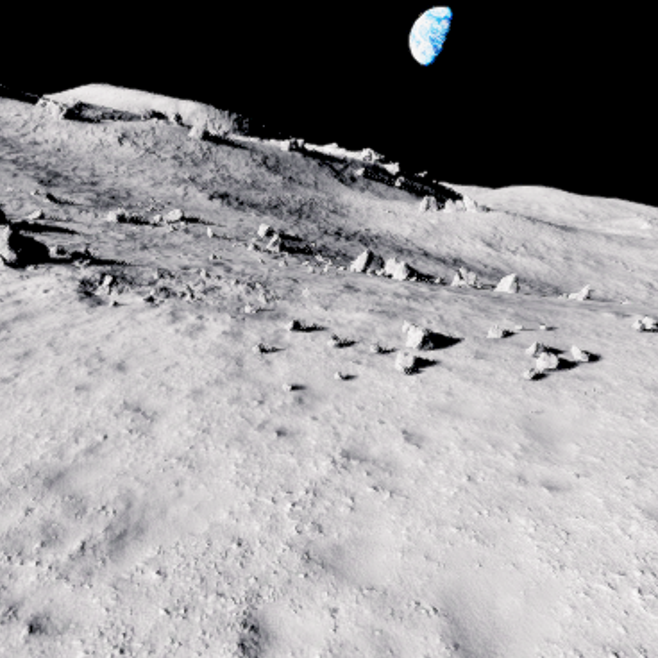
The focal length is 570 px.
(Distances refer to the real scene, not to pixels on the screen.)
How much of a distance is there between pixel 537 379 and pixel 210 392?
619 centimetres

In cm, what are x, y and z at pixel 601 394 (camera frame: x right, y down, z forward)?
(504, 121, 989)

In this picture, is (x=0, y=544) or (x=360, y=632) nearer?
(x=360, y=632)

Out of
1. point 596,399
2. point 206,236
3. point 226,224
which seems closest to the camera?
point 596,399

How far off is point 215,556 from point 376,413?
13.1 ft

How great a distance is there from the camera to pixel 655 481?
7098 mm

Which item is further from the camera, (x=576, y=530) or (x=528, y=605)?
(x=576, y=530)

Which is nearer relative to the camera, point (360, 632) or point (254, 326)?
point (360, 632)

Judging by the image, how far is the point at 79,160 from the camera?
266ft

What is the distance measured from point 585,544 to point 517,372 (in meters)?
5.30

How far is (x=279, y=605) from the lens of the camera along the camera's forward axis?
572 centimetres

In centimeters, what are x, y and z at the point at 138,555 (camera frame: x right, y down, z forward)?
(-208, 255, 655)

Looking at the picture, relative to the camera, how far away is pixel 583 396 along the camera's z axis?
389 inches

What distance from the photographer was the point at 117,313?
52.7 ft

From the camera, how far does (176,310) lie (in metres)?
16.6

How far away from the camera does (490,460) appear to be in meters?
7.96

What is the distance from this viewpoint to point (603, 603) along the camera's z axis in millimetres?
5345

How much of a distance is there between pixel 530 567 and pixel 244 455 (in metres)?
4.37

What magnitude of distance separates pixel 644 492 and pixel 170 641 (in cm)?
586

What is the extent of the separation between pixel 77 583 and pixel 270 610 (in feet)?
6.80

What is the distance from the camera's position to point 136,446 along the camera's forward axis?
29.2 ft

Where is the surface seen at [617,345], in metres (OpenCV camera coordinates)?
(6.53, 0.39, 12.16)

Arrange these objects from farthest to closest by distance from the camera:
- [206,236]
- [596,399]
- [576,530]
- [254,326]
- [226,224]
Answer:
1. [226,224]
2. [206,236]
3. [254,326]
4. [596,399]
5. [576,530]
